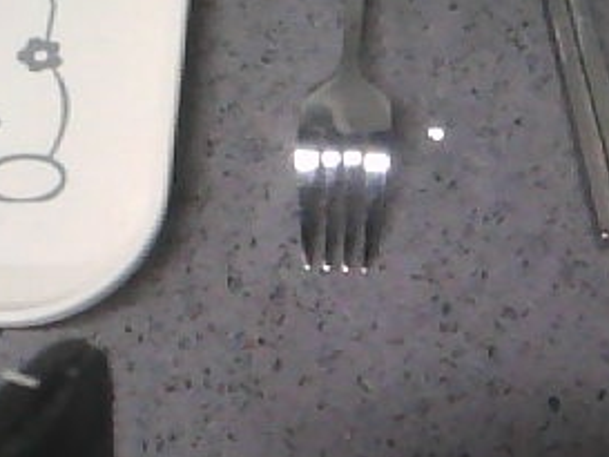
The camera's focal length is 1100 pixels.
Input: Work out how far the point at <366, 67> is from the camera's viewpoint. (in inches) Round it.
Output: 12 inches
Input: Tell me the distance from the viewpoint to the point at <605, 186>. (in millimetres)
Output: 281 millimetres
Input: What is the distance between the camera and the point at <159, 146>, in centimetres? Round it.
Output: 28 centimetres
